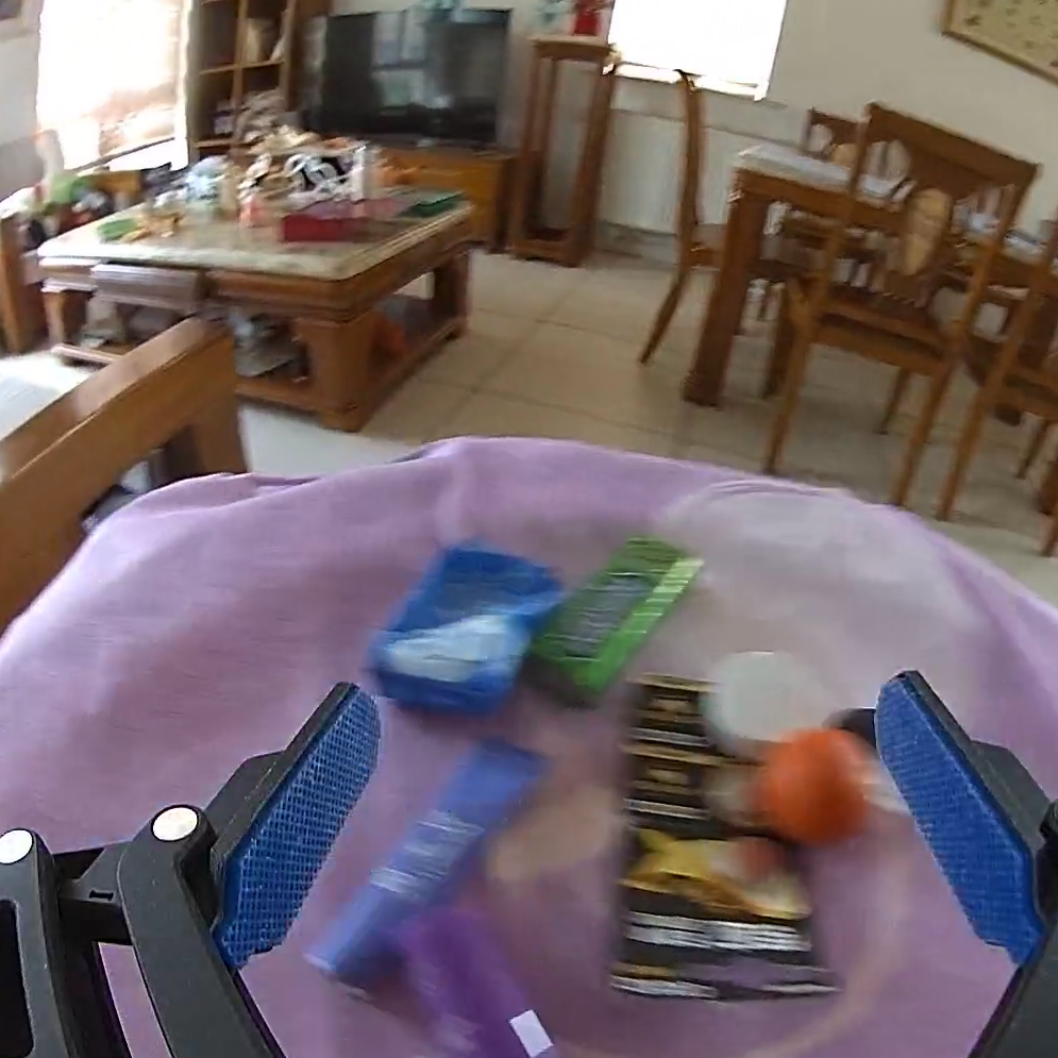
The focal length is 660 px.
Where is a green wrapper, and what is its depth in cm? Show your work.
Pixel: (617, 617)
Edges: (584, 584), (649, 636)
Size in the image = √((649 − 584)² + (636 − 584)²) = 83 px
True size ≈ 3.2 cm
Distance = focal length × true size ÷ size in the image = 660 × 3.2 ÷ 83 = 25.4 cm
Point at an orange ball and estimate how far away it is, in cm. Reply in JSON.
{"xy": [813, 787], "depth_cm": 18.3}
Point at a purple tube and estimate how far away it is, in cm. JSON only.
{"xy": [484, 1000], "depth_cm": 12.9}
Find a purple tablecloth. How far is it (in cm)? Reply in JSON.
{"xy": [165, 649], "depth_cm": 19.9}
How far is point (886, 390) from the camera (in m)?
2.436
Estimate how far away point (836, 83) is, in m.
2.736
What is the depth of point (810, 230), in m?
2.300
